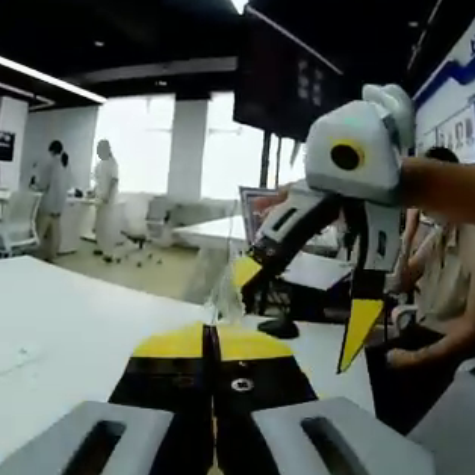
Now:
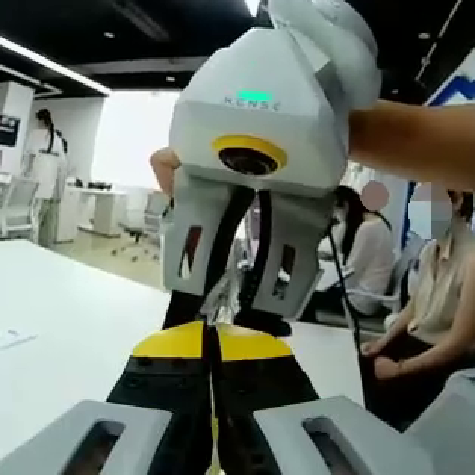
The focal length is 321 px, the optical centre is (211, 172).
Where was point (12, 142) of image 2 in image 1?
[9, 157]
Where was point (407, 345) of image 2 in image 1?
[418, 336]
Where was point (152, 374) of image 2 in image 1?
on the gripper
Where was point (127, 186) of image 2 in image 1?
[127, 194]
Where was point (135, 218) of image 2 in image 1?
[137, 225]
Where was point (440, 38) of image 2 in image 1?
[430, 25]
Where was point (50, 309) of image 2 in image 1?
[58, 325]
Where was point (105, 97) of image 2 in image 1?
[99, 105]
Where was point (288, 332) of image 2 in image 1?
[294, 332]
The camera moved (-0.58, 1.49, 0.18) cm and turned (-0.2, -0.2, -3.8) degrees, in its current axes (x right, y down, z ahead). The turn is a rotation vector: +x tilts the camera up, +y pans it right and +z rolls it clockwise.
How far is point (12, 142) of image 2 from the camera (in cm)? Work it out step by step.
Match in image 1: (9, 157)
Lens distortion: too large to triangulate
Estimated depth: about 322.9 cm
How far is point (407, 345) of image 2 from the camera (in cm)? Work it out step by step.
Match in image 1: (418, 336)
Lens distortion: too large to triangulate
Estimated depth: about 85.5 cm
